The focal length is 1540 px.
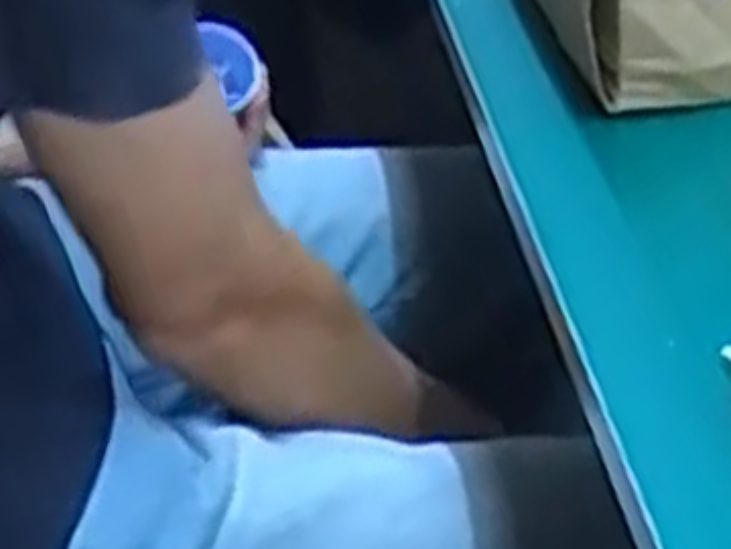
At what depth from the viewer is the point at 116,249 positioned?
2.000ft

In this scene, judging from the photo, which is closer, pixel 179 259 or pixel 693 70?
pixel 693 70

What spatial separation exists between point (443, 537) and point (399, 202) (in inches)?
9.74

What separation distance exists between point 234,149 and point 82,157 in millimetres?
62

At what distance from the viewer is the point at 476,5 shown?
626mm

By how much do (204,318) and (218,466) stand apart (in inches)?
2.48

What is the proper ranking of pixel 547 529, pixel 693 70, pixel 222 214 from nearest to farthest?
pixel 693 70
pixel 222 214
pixel 547 529

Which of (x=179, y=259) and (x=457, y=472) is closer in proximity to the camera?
(x=179, y=259)

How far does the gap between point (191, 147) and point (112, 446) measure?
136 mm

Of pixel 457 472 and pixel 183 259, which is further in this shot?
pixel 457 472

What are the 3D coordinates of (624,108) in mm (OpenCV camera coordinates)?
(95, -61, 559)

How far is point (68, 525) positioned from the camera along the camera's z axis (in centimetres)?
61.4

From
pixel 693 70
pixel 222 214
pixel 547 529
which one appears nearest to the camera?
pixel 693 70

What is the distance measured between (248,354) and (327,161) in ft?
0.530

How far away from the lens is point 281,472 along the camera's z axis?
0.673 meters

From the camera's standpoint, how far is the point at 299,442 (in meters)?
0.696

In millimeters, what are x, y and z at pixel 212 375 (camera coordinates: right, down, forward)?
(-70, 46, 726)

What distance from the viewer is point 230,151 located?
592 millimetres

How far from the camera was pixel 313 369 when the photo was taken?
775mm

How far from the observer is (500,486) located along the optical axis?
0.694 meters

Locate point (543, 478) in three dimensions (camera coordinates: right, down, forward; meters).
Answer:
(0.080, 0.092, 0.693)

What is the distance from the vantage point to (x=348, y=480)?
2.213 feet

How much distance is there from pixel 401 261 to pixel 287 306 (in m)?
0.160
